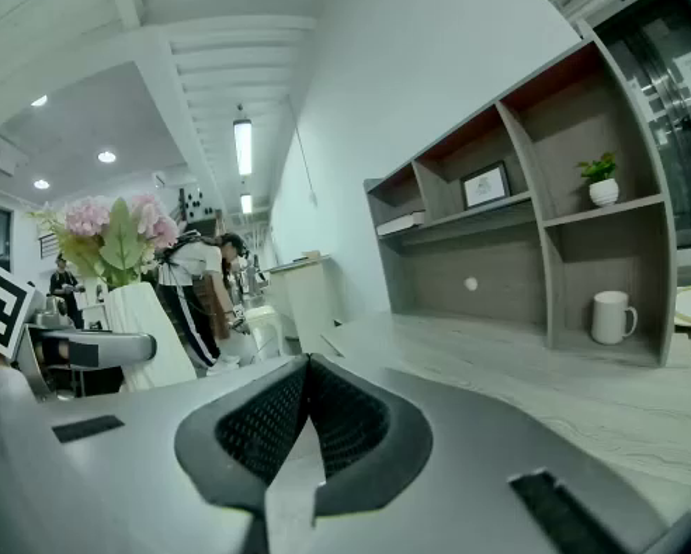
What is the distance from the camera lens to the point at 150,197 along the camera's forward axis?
164 mm

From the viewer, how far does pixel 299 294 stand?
1.375m

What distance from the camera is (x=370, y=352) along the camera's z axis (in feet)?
1.942

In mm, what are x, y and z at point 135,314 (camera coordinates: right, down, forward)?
(-201, 43, 148)

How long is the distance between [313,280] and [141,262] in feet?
4.119

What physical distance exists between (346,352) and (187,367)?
0.477 metres

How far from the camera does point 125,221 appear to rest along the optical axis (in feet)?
0.451

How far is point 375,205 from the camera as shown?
2.833ft

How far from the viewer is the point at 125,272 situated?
0.146m

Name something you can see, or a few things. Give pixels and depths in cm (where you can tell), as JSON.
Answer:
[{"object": "small potted plant", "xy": [600, 179]}, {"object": "table", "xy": [537, 388]}, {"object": "flowers", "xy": [121, 228], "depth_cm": 13.5}]

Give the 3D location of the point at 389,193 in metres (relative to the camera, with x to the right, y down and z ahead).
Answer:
(0.197, -0.356, 0.873)

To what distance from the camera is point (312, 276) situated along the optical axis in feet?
4.624

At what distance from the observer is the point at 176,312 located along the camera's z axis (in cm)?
127.7
